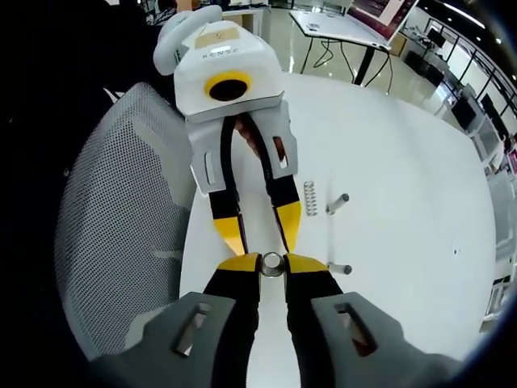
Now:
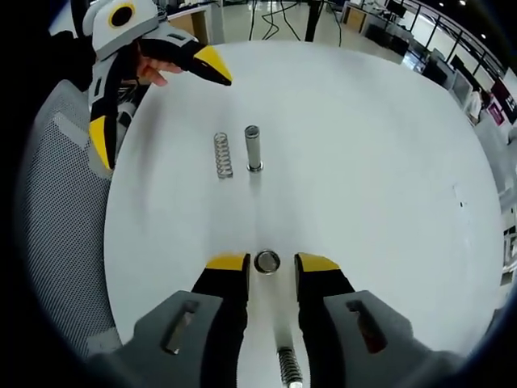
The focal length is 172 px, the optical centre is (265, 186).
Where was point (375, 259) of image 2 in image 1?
[387, 285]
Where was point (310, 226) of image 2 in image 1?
[356, 260]
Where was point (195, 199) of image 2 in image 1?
hidden
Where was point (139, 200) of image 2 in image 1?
hidden
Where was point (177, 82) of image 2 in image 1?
hidden
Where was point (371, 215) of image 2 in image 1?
[391, 257]
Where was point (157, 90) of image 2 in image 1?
hidden
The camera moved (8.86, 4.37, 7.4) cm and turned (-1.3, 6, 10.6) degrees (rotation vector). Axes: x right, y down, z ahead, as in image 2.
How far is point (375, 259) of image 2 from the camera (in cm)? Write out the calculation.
Same point in image 1: (387, 285)
Lens distortion: too large to triangulate
Depth: about 13.9 cm
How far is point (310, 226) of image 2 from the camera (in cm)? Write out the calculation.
Same point in image 1: (356, 260)
Lens distortion: too large to triangulate
Depth: about 15.5 cm
